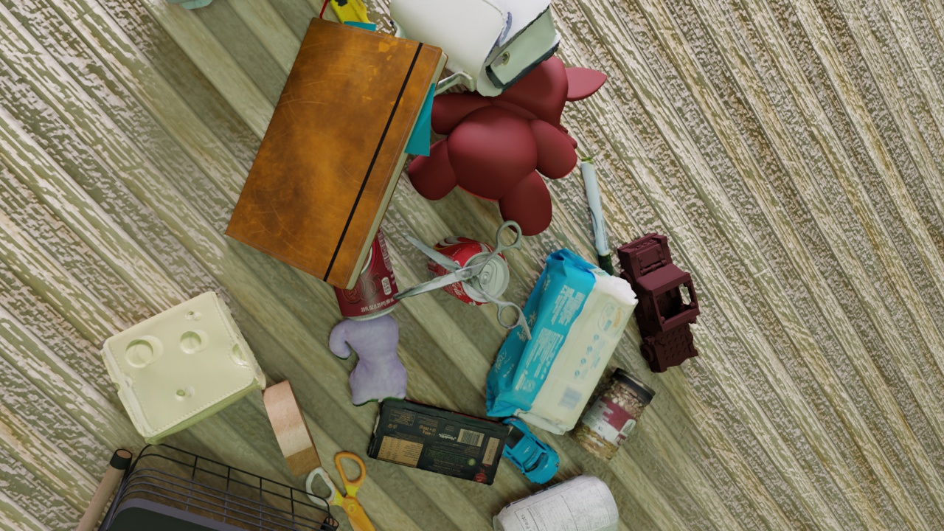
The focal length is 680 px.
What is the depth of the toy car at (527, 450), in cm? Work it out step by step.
Opposite edges: (501, 422), (556, 472)
True size ≈ 8.9 cm
Size in the image = √((556 - 501)² + (472 - 422)²) = 74 px
Distance = focal length · true size / size in the image = 680 · 8.9 / 74 = 81.8 cm
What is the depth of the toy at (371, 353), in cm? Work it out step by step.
Opposite edges: (347, 319), (362, 405)
True size ≈ 9.4 cm
Size in the image = √((362 - 347)² + (405 - 319)²) = 87 px
Distance = focal length · true size / size in the image = 680 · 9.4 / 87 = 73.5 cm
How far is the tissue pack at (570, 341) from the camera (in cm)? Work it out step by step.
Opposite edges: (579, 255), (495, 417)
True size ≈ 21.2 cm
Size in the image = √((579 - 495)² + (417 - 255)²) = 182 px
Distance = focal length · true size / size in the image = 680 · 21.2 / 182 = 79.2 cm
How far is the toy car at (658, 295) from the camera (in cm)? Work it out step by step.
Opposite edges: (645, 235), (680, 365)
True size ≈ 16.4 cm
Size in the image = √((680 - 645)² + (365 - 235)²) = 135 px
Distance = focal length · true size / size in the image = 680 · 16.4 / 135 = 82.6 cm
